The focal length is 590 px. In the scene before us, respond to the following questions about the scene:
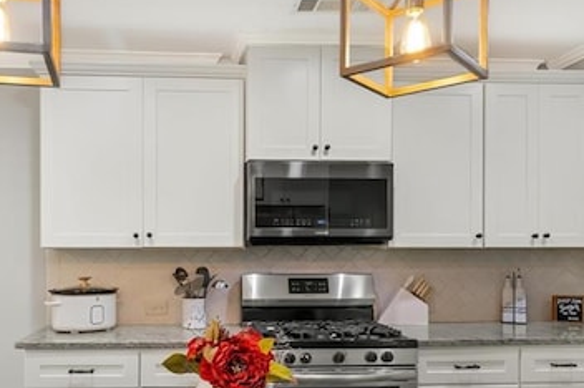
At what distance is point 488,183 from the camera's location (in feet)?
11.6

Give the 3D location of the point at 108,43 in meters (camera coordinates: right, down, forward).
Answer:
(-1.04, -0.85, 3.29)

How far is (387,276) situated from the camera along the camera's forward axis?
372cm

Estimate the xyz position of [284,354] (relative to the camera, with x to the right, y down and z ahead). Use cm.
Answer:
(-4, 77, 282)

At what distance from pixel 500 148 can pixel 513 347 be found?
1.12 m

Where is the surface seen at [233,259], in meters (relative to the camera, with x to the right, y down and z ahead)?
(-0.36, 0.40, 3.52)

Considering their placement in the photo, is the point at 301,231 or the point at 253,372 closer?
the point at 253,372

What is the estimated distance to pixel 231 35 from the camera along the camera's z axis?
3.26 m

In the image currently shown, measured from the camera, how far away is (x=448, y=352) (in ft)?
10.1

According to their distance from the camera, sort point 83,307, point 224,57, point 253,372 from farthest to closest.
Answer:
point 224,57 → point 83,307 → point 253,372

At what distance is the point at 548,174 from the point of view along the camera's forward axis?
11.9 ft

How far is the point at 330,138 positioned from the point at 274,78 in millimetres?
447

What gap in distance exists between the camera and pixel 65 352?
8.91 feet

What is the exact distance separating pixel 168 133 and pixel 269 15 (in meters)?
0.80

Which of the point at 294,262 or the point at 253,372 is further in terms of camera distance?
the point at 294,262

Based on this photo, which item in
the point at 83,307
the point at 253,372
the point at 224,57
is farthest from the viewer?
the point at 224,57

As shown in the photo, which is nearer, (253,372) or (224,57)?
(253,372)

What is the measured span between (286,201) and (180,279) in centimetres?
77

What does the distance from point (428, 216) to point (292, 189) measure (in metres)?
0.80

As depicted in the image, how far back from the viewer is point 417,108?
349 cm

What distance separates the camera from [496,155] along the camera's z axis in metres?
3.57

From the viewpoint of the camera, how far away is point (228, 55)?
3541mm

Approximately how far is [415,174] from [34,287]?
90.8 inches
